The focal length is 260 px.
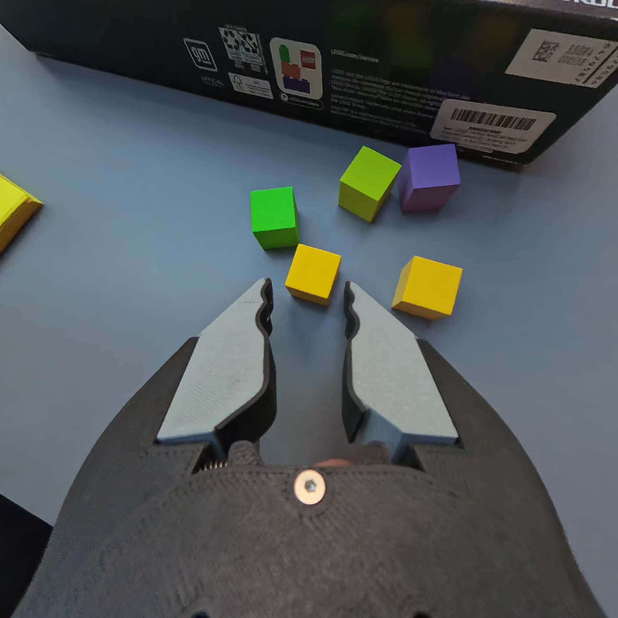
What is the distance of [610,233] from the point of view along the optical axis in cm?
15.4

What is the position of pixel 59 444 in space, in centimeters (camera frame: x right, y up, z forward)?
(-15.4, -8.3, 16.0)

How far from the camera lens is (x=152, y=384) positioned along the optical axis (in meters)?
0.075

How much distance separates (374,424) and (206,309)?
0.436 ft

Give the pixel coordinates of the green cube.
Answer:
(274, 217)

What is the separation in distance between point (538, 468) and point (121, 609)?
18.5 centimetres

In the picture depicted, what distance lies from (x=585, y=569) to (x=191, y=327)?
24.5 cm

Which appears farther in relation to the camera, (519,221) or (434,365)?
(519,221)

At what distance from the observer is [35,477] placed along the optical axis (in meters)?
0.158

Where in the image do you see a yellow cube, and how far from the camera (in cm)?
(312,274), 14.0 cm

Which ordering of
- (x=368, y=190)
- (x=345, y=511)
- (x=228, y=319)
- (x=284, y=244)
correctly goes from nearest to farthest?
(x=345, y=511)
(x=228, y=319)
(x=368, y=190)
(x=284, y=244)

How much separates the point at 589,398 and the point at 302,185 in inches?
8.21

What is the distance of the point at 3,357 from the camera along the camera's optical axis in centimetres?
17.2

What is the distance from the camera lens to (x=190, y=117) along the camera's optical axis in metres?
0.190

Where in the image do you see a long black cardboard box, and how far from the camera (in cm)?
[334, 67], 14.0 cm

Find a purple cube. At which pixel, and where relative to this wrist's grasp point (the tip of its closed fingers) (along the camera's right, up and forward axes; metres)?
(429, 177), offset (0.067, 0.059, -0.010)

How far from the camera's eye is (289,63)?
0.146 m

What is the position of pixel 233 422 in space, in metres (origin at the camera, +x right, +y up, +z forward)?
(-0.019, -0.029, 0.065)

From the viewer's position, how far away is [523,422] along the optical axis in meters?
0.142

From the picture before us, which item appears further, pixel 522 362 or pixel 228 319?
pixel 522 362

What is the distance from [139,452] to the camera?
0.059 m

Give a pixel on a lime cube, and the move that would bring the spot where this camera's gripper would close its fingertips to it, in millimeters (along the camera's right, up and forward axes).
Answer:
[368, 182], offset (33, 57, -8)
